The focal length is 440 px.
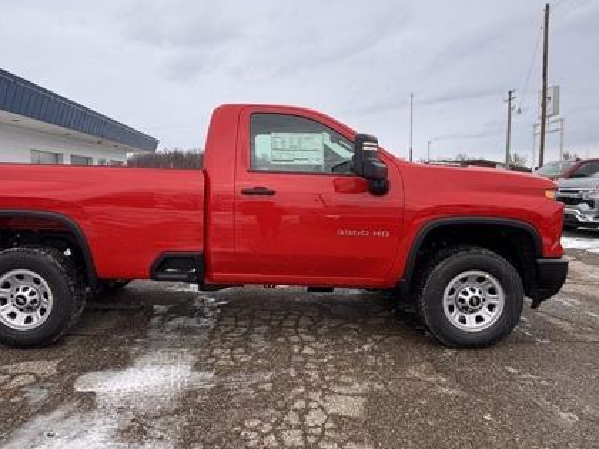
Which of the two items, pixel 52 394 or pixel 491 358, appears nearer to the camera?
pixel 52 394

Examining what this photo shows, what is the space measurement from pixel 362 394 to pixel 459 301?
133cm

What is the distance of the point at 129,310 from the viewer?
464cm

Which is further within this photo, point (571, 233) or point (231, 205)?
point (571, 233)

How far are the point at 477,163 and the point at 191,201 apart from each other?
3.26m

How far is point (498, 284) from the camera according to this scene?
3.79m

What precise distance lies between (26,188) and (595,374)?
4.66 meters

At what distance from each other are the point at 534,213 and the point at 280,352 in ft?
7.86

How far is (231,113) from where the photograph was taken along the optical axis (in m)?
3.71

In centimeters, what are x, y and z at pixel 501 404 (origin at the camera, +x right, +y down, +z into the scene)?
(131, 118, 301)

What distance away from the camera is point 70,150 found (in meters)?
17.0

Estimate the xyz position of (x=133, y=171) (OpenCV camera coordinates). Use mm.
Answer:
(-1356, -430, 3462)

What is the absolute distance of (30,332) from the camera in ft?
11.4

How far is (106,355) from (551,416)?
3197mm

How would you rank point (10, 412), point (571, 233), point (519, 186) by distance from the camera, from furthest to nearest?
point (571, 233), point (519, 186), point (10, 412)

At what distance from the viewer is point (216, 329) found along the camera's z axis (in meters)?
4.12

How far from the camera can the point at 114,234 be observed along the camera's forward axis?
3.48 metres

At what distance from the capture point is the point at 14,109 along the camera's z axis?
11.1 m

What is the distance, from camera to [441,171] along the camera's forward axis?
3.75m

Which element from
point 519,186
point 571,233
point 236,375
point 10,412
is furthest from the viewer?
point 571,233

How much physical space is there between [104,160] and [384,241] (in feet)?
65.4

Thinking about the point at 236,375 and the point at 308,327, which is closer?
the point at 236,375

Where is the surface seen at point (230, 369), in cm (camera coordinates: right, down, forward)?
(-53, 110, 331)
